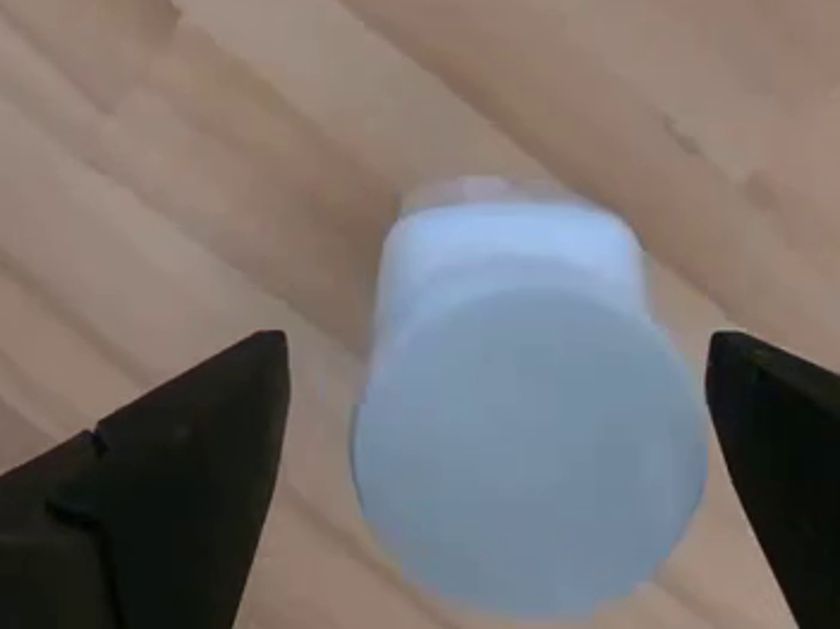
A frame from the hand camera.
What is the distance between the camera and the white bottle? Around 8.7 centimetres.
